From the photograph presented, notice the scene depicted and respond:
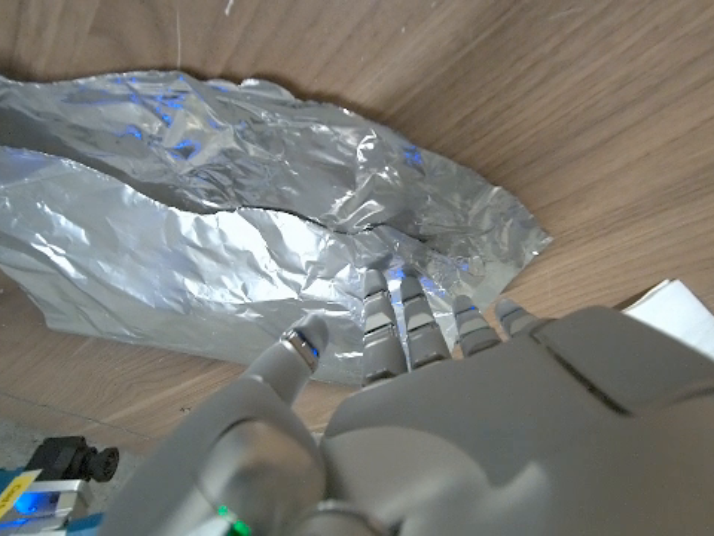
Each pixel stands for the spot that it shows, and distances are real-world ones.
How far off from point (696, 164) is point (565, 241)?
5.9cm

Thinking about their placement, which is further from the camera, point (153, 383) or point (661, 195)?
point (153, 383)

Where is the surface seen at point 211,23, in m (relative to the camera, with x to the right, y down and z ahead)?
(-0.052, -0.083, 0.130)

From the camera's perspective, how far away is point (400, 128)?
14.4 centimetres

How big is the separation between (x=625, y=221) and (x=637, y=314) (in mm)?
76

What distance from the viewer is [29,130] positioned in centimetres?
16.6

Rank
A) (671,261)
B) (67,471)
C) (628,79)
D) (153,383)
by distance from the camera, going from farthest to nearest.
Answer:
(153,383), (67,471), (671,261), (628,79)

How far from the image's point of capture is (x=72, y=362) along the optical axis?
420mm

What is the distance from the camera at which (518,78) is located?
0.397 feet

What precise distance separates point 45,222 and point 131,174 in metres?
0.063

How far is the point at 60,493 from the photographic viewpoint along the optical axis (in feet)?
0.628

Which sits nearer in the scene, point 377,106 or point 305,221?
point 377,106

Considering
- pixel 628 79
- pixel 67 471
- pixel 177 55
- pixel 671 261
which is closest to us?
pixel 628 79

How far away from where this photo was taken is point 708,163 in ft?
0.420

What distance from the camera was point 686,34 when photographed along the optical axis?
10.2cm

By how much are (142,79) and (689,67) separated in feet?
0.684

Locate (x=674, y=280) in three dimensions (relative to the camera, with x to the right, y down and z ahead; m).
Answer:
(0.185, 0.007, 0.176)

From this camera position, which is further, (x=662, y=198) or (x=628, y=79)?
(x=662, y=198)

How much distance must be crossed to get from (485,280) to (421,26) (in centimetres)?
11.8

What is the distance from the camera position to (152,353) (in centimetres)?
36.7

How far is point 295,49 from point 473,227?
10.5 cm

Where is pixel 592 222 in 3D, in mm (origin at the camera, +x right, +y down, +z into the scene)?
(121, -21, 159)

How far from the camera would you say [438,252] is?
6.77 inches
